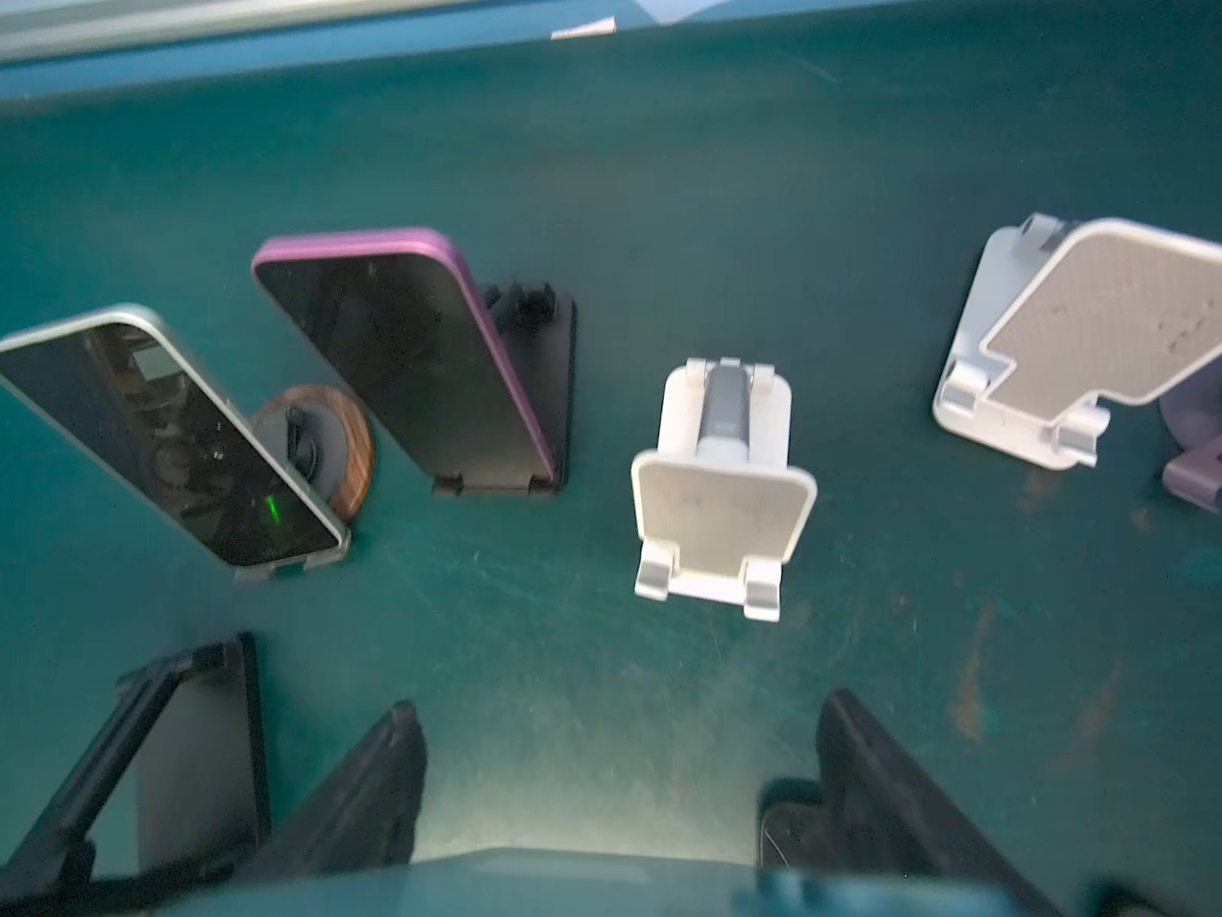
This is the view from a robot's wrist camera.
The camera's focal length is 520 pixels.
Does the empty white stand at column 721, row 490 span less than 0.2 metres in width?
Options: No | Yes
Yes
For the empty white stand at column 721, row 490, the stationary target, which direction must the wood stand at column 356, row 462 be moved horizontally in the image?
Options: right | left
right
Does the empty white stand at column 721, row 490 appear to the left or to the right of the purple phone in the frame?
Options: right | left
right
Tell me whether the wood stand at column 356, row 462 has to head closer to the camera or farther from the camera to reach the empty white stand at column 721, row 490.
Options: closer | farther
closer
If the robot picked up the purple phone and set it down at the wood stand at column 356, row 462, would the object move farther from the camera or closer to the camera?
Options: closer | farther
farther
